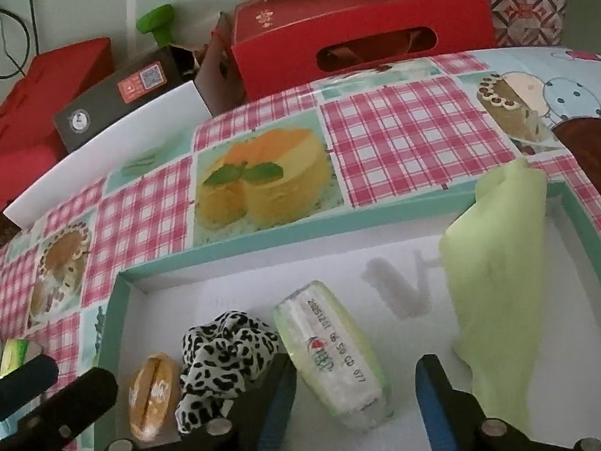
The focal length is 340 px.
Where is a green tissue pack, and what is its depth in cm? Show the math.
Position in the image: (333, 353)
Edge pixels: (303, 379), (366, 340)
Size in the image = √((366 − 303)² + (379 − 340)²) = 74 px
Real size ≈ 2.5 cm
Depth = focal length × real size ÷ size in the image = 340 × 2.5 ÷ 74 = 11.5 cm
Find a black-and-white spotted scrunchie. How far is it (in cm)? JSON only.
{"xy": [224, 359], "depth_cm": 14.5}
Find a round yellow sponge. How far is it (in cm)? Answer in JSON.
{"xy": [153, 398], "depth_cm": 15.3}
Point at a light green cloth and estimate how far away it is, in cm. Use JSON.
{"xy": [502, 270], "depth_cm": 15.9}
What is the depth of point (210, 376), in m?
0.136
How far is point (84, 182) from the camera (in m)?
0.344
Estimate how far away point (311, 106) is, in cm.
27.7
